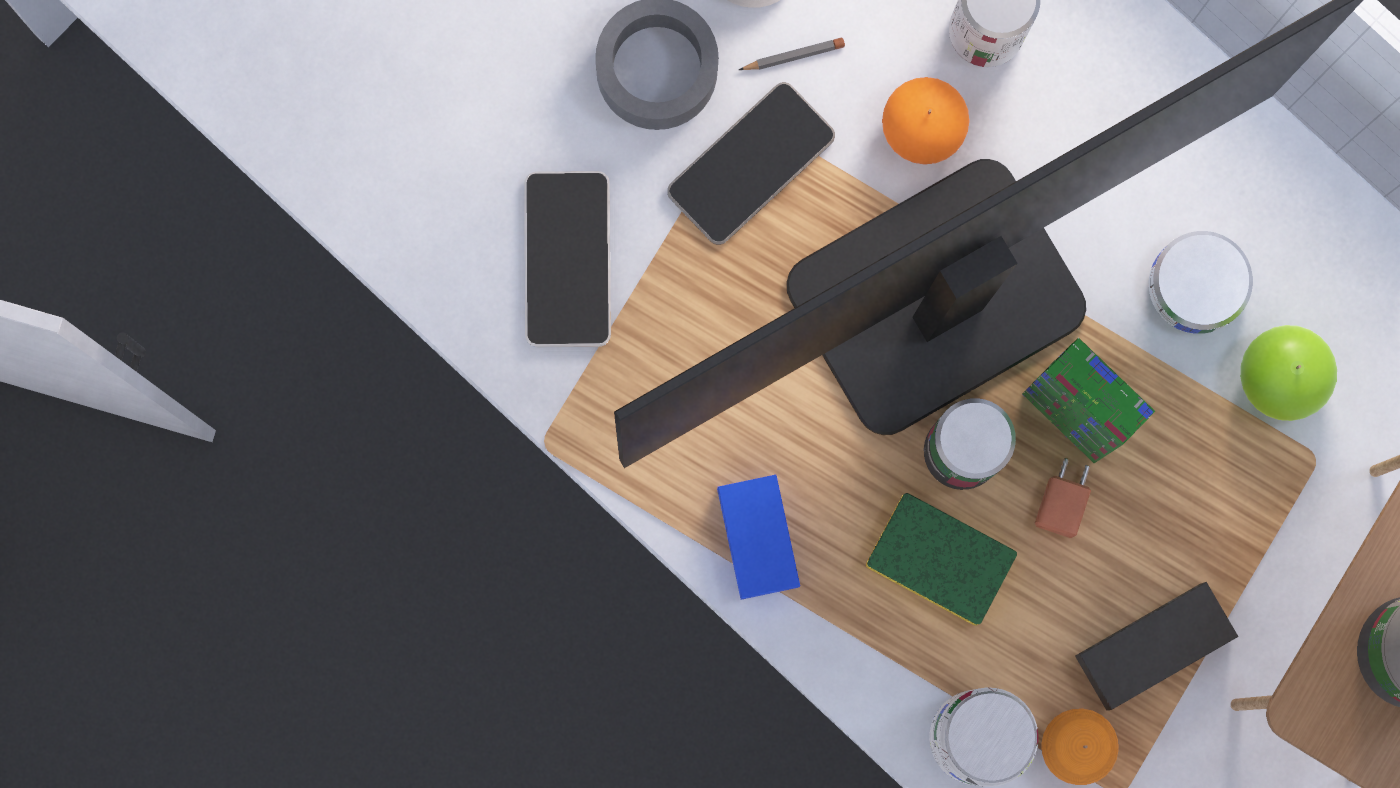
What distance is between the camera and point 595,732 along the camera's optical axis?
3.632 metres

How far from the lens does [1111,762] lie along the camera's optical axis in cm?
270.9

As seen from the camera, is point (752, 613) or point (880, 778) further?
point (880, 778)

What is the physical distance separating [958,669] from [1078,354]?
31.4cm

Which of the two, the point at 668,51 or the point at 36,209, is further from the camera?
the point at 36,209

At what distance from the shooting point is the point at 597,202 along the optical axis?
279.2cm

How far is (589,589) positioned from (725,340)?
912 mm

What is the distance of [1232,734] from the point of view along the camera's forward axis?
2761 mm

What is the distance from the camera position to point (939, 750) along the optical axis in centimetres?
267.1

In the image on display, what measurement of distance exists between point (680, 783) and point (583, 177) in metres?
1.041

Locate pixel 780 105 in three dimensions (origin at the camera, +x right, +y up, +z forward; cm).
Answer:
(6.9, 24.8, 280.4)

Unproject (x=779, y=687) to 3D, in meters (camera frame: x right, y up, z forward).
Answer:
(0.089, -0.328, 3.641)

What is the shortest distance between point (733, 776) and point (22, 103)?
110.7 cm

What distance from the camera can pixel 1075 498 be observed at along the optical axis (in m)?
2.754

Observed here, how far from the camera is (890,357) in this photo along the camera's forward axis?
109.43 inches

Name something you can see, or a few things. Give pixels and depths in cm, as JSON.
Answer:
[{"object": "can", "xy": [1200, 282], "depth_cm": 276.7}, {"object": "plug", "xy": [1063, 504], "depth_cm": 275.3}]

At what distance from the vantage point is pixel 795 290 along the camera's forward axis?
278.4cm

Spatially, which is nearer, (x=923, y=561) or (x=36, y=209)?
(x=923, y=561)
